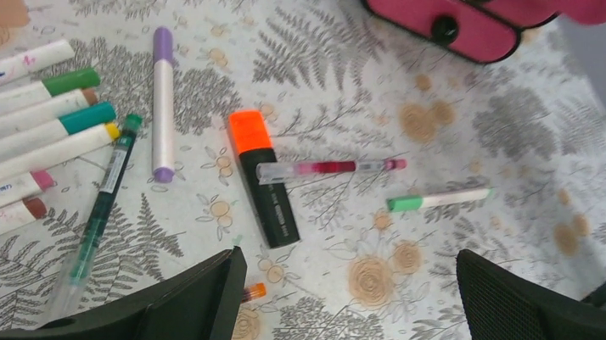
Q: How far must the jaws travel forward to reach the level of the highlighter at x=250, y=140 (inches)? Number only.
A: 5.1
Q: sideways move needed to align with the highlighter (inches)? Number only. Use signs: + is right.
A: -2.9
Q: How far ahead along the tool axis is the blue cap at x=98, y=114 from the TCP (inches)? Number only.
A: 4.5
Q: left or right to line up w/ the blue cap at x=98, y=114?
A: left
